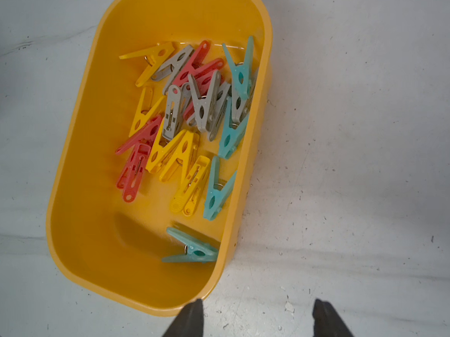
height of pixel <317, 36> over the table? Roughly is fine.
0 inches.

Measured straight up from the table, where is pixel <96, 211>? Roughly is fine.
1 inch.

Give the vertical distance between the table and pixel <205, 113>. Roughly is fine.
1 inch.

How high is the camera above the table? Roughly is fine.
9 inches.

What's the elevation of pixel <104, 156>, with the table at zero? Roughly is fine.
1 inch.

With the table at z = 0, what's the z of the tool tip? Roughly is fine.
6 inches.

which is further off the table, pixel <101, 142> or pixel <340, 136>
Pixel <101, 142>.

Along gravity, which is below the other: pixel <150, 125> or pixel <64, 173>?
Pixel <150, 125>.

